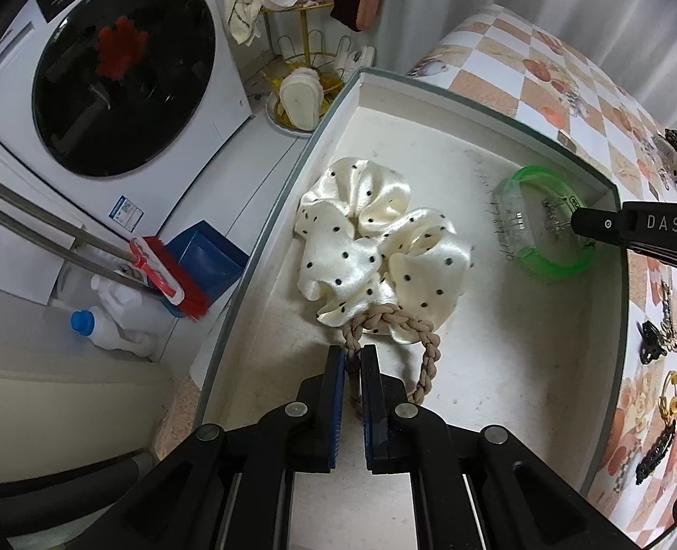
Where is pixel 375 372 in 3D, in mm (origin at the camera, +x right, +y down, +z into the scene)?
(13, 34, 97)

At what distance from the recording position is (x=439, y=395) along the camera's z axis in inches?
5.11

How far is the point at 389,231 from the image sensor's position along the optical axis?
0.422 ft

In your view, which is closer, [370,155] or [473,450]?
[473,450]

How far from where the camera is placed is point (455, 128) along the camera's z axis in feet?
0.555

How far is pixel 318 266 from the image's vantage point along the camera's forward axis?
4.37 inches

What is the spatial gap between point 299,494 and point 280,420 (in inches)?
3.45

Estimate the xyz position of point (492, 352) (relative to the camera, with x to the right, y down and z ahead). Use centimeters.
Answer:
(8.2, 4.2, 13.4)

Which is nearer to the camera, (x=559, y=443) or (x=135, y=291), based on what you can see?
(x=559, y=443)

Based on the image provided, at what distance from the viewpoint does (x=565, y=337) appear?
13.5cm

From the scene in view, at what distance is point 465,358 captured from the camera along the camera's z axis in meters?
0.134

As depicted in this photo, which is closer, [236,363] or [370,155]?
[236,363]

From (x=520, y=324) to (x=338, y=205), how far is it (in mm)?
120

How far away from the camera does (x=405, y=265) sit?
0.342ft

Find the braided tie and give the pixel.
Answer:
(388, 321)

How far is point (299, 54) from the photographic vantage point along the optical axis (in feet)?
2.794

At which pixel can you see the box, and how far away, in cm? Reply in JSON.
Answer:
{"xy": [444, 97], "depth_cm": 15.1}

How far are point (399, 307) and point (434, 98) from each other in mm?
140

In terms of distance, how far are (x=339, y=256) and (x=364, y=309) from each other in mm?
24
